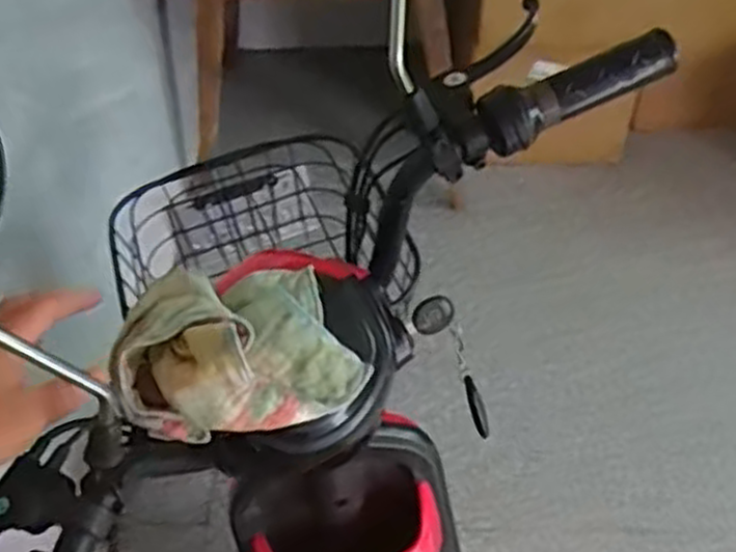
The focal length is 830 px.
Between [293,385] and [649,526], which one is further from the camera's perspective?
[649,526]

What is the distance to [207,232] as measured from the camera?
1.086m

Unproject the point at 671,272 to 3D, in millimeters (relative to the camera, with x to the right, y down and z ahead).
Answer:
(688, -8, 1919)

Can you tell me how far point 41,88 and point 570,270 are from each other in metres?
1.188

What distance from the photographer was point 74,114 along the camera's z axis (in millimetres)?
1296

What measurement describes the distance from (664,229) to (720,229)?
13.4cm

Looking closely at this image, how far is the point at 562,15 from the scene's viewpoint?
1.791 m

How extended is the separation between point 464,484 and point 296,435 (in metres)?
1.028

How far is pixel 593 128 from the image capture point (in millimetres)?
2154

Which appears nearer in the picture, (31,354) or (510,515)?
(31,354)

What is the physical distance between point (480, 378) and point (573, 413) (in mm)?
194

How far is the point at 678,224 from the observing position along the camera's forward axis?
2035 millimetres

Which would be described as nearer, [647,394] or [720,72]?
[647,394]

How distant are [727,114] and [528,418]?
1.059 m

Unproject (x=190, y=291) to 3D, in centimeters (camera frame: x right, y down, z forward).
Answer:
(-12.2, 1.0, 56.6)

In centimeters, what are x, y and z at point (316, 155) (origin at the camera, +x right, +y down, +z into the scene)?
(-6.8, -15.8, 108.2)

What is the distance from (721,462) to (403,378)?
2.029ft

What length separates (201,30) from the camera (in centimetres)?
181.0

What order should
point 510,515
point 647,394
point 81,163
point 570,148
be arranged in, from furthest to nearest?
point 570,148 > point 647,394 > point 510,515 > point 81,163

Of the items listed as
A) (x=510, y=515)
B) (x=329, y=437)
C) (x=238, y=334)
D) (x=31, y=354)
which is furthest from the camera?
(x=510, y=515)

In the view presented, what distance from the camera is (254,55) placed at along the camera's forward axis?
2183mm

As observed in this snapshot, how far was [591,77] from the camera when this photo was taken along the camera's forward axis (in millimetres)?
580

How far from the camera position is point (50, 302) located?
1.805 feet
